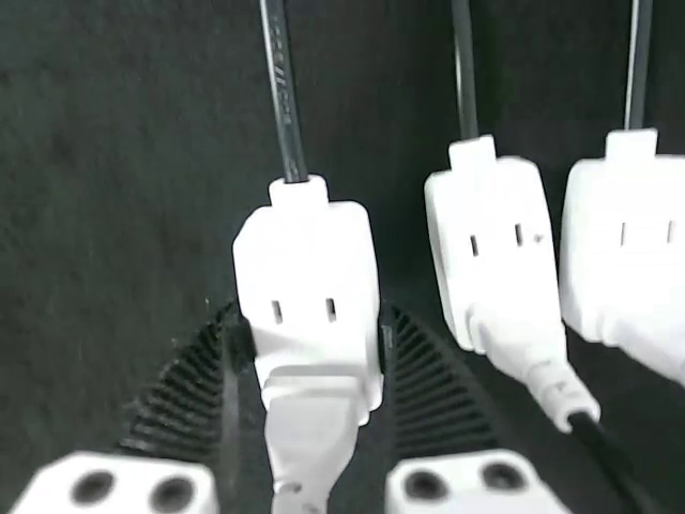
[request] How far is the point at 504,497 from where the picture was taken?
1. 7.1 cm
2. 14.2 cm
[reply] 1
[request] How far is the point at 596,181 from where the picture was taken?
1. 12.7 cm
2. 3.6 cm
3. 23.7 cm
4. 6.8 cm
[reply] 1
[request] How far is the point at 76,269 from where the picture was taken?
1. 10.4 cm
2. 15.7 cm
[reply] 2
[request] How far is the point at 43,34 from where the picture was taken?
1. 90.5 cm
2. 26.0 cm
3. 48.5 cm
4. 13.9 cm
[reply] 4
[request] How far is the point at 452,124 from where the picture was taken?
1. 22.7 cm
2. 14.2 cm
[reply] 2
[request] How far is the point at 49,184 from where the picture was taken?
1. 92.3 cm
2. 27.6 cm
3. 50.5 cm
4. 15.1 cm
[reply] 4
